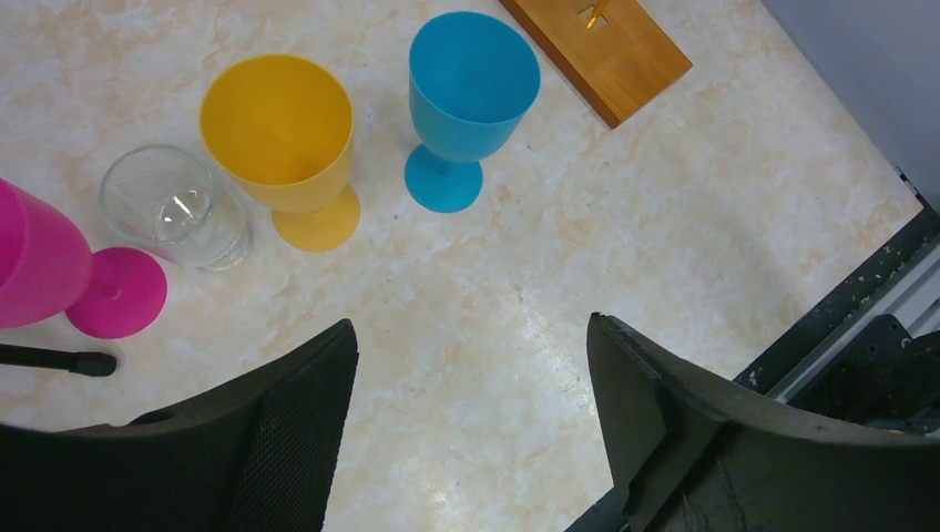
To reach the yellow cup, the pink goblet would have to move horizontally in the image, toward the right.
Sliding the pink goblet over to the yellow cup would move it in the image in this vertical direction: up.
